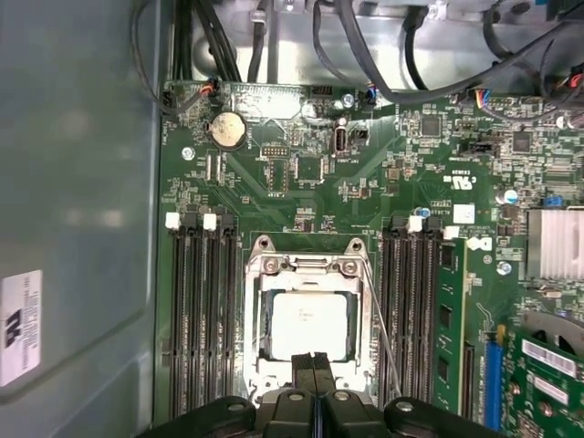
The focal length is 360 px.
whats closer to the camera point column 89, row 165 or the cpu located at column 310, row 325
point column 89, row 165

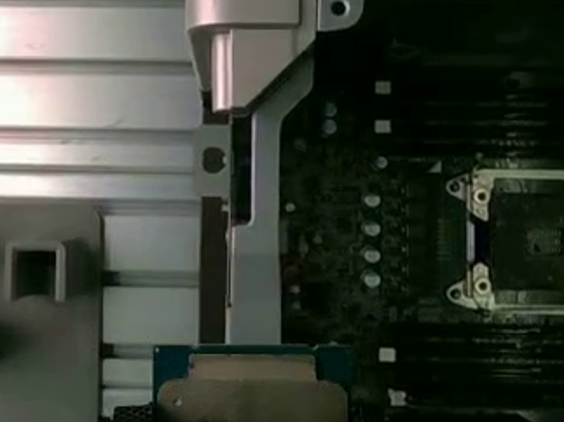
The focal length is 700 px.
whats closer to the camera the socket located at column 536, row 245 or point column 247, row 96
point column 247, row 96

